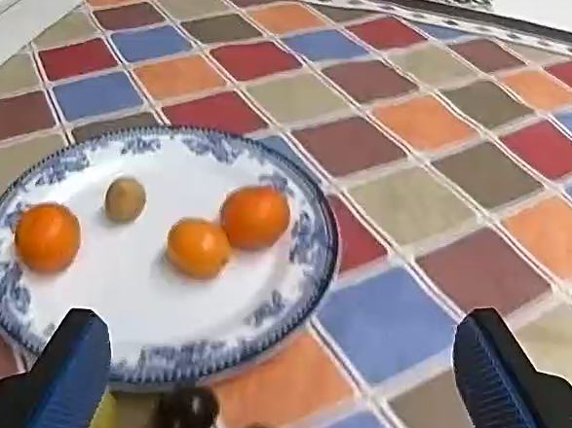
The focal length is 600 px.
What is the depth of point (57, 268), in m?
0.333
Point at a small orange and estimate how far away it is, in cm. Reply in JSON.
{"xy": [253, 215], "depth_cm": 34.5}
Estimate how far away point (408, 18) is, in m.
0.661
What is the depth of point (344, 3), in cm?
67.9
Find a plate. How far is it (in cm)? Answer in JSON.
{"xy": [177, 329], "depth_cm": 30.8}
